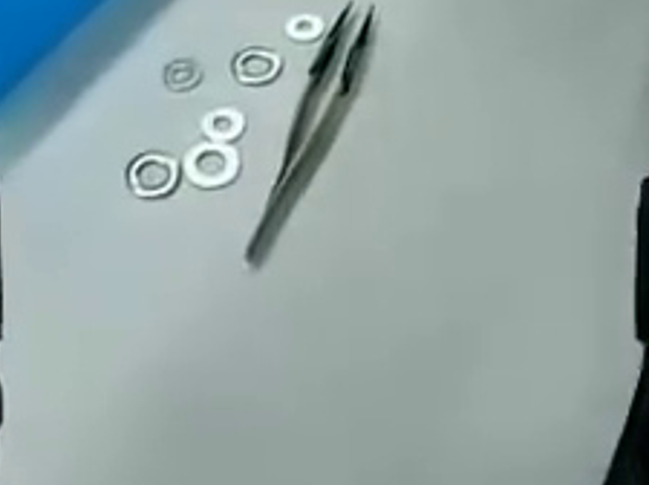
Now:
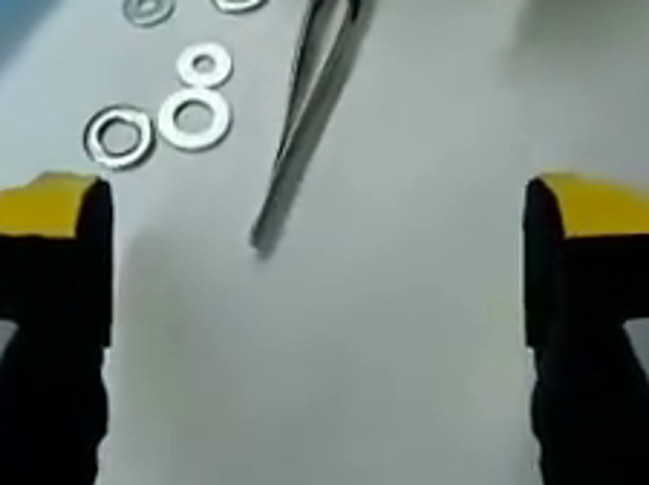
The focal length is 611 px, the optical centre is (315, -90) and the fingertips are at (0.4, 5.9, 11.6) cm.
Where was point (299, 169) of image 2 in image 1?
[289, 205]
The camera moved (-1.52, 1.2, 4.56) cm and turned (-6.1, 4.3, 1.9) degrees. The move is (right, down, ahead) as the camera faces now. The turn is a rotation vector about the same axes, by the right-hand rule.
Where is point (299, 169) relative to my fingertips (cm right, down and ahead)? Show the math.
Match in image 1: (289, 205)
Lens distortion: significant, but it mostly cancels in the depth
Without the rotation = (289, 205) rotated by (6.1, -4.3, -1.9) degrees = (253, 131)
Disparity in x = 253 - 299 = -46 px
Pixels from centre = 253 - 315 = -62 px
Depth = (focal length * move right - pixels from centre * move ahead) / disparity = (611 * (-1.52) - (-62) * 4.56) / (-46) = (-928.72 - (-282.72)) / (-46) = -646 / (-46) = 14.0 cm
Right of the camera: about -0.4 cm
Down from the camera: about 6.3 cm
From the fingertips = (right, down, depth) - fingertips = (-0.4, 6.3, 14.0) - (0.4, 5.9, 11.6) = (-0.8, 0.4, 2.4) cm
Is that point where the fingertips would close? no
